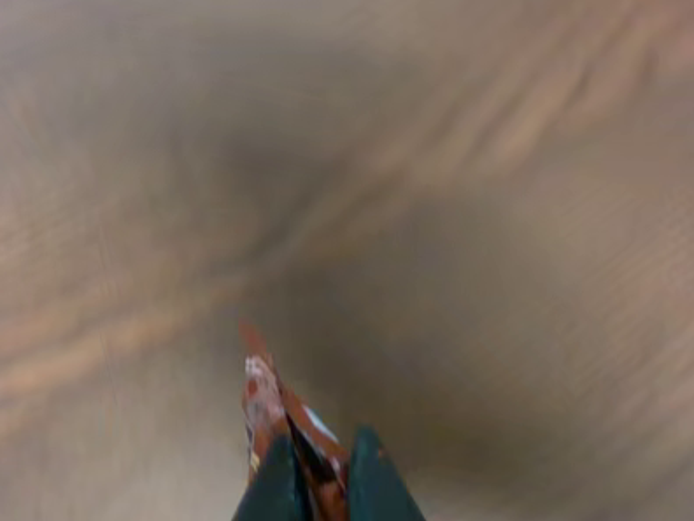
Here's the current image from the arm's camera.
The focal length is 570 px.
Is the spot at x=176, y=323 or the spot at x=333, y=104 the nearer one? The spot at x=176, y=323.
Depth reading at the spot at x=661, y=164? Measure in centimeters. 32 cm.
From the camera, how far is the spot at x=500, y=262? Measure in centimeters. 30 cm.
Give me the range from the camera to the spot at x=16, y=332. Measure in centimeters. 28 cm.
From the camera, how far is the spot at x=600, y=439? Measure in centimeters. 26 cm.
